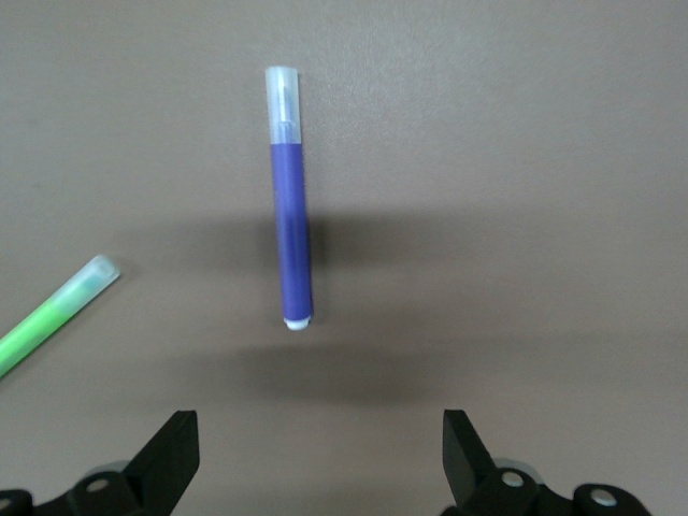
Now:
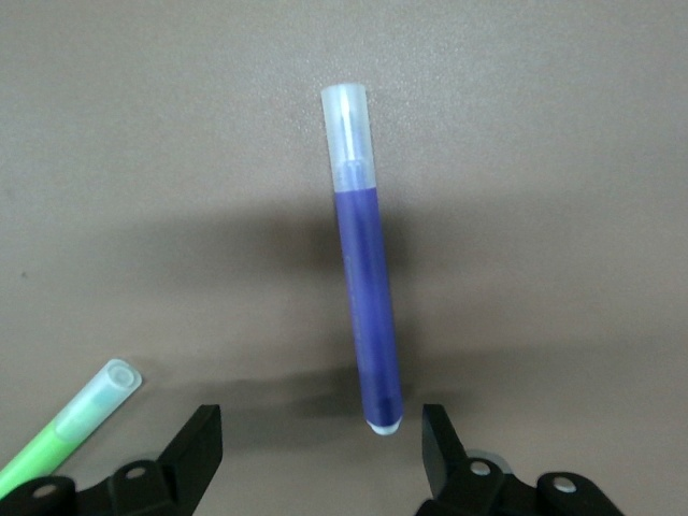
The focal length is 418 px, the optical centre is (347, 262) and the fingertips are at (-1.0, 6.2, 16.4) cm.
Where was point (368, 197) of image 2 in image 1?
[293, 149]
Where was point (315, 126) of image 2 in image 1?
[261, 95]
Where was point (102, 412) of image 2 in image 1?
[89, 293]
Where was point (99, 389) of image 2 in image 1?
[88, 276]
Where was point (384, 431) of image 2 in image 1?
[295, 324]
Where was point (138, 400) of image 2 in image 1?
[116, 288]
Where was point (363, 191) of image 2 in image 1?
[290, 145]
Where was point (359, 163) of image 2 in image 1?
[288, 124]
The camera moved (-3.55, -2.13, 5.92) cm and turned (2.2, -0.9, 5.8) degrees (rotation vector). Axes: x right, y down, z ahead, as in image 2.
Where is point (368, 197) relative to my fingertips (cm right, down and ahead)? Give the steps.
In image 1: (293, 149)
Lens distortion: small
Corrected for the turn = (293, 149) rotated by (-2.2, 0.9, -5.8) degrees = (290, 172)
Disparity in x = 290 - 368 = -78 px
Pixels from centre = 290 - 347 = -57 px
Depth = (focal length * move right - pixels from centre * move ahead) / disparity = (418 * (-3.55) - (-57) * 5.92) / (-78) = (-1483.9 - (-337.44)) / (-78) = -1146.46 / (-78) = 14.7 cm
Right of the camera = (x - centre x) * depth / focal length = (368 - 347) * 14.7 / 418 = 0.7 cm
Down from the camera = (y - centre y) * depth / focal length = (197 - 262) * 14.7 / 418 = -2.3 cm
Offset = (right, down, depth) - fingertips = (0.7, -2.3, 14.7) - (-1.0, 6.2, 16.4) = (1.7, -8.5, -1.7) cm
Between the fingers? no
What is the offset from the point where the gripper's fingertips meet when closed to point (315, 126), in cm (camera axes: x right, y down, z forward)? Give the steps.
In image 1: (261, 95)
Lens distortion: small
Corrected for the turn = (261, 95) rotated by (-2.2, 0.9, -5.8) degrees = (254, 123)
Disparity in x = 254 - 315 = -61 px
Pixels from centre = 254 - 347 = -93 px
Depth = (focal length * move right - pixels from centre * move ahead) / disparity = (418 * (-3.55) - (-93) * 5.92) / (-61) = (-1483.9 - (-550.56)) / (-61) = -933.34 / (-61) = 15.3 cm
Right of the camera = (x - centre x) * depth / focal length = (315 - 347) * 15.3 / 418 = -1.2 cm
Down from the camera = (y - centre y) * depth / focal length = (126 - 262) * 15.3 / 418 = -5.0 cm
Offset = (right, down, depth) - fingertips = (-1.2, -5.0, 15.3) - (-1.0, 6.2, 16.4) = (-0.2, -11.2, -1.1) cm
Between the fingers? no
